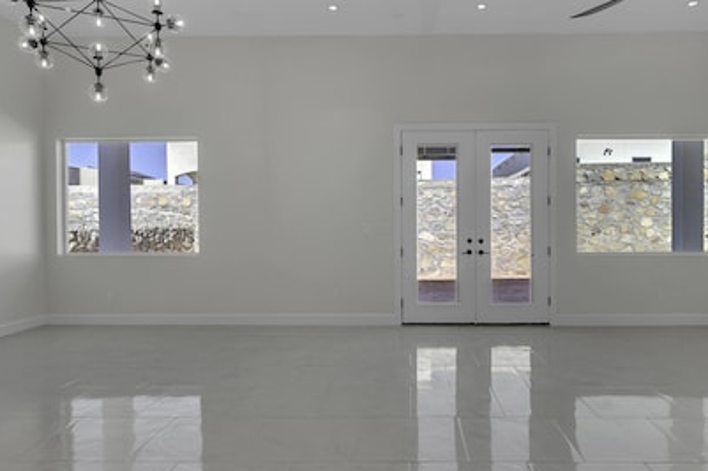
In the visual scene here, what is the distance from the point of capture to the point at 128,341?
20.1ft

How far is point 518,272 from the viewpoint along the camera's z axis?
672 centimetres

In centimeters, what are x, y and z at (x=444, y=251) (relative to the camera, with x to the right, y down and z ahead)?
(117, 21, 683)

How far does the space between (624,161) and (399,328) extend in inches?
141

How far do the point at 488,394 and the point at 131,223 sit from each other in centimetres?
535

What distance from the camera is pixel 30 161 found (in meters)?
7.07

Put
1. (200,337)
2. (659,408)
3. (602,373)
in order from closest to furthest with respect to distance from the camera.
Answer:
(659,408)
(602,373)
(200,337)

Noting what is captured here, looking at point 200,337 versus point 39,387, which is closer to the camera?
point 39,387

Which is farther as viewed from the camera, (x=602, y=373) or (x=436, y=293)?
(x=436, y=293)

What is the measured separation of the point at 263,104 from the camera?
22.9ft

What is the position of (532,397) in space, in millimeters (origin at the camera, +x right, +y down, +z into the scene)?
(1283, 1163, 3747)

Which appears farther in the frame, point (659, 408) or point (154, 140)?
point (154, 140)

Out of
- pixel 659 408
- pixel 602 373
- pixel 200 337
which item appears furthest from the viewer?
pixel 200 337

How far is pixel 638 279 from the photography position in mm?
6477

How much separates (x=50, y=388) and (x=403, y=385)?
2.68m

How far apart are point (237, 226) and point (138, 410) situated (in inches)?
140

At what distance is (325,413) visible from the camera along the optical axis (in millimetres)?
3552

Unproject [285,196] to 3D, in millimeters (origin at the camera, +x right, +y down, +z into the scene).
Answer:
(-847, -492, 6958)

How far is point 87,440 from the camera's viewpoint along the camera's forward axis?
3.22 metres

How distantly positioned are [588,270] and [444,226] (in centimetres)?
191

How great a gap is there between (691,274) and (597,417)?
164 inches

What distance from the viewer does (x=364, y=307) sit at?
686cm

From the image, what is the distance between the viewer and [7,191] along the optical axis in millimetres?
6685
